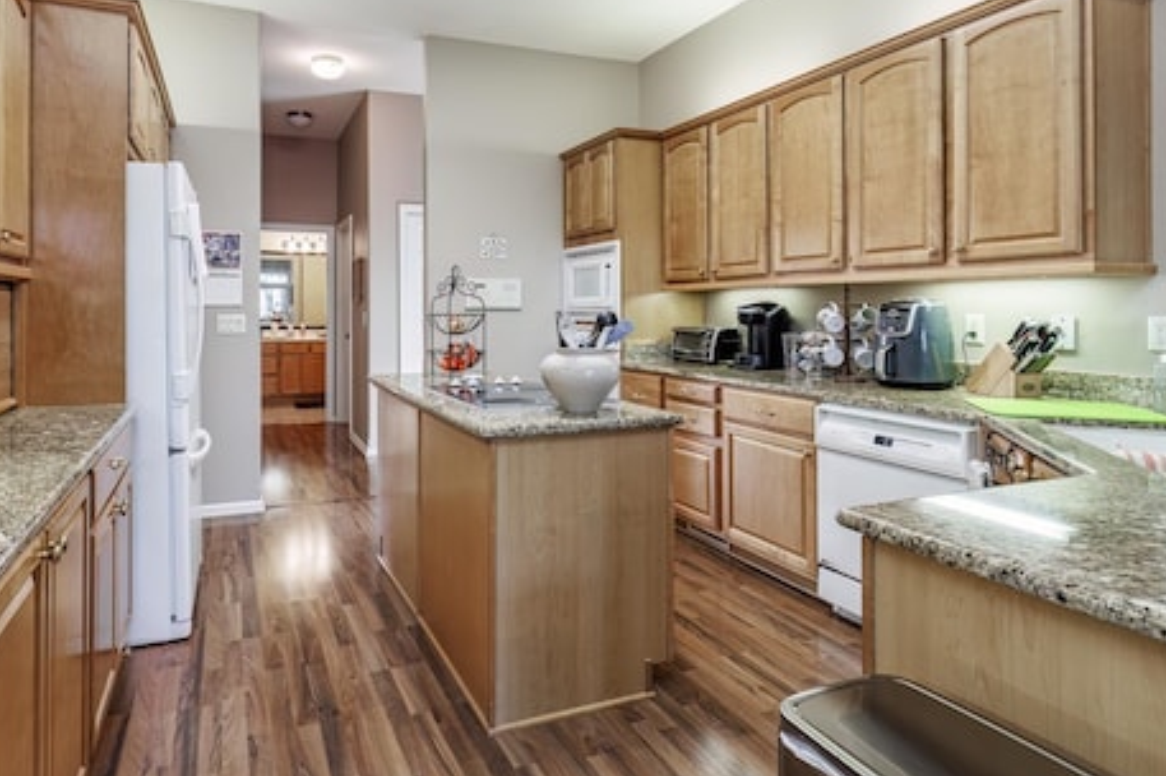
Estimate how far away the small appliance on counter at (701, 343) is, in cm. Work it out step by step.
Edges: (671, 345), (741, 346)
Physical size ~ 39.1 cm
Apparent size = sqrt((741 - 671)**2 + (346 - 345)**2) = 70 px
Focal length ~ 690 px
Distance from the camera = focal length * physical size / apparent size = 690 * 39.1 / 70 = 385.4 cm
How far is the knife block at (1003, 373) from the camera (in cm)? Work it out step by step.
Edges: (968, 375), (1043, 375)
Physical size ~ 26.6 cm
Apparent size = 1043 - 968 = 75 px
Distance from the camera = focal length * physical size / apparent size = 690 * 26.6 / 75 = 244.7 cm
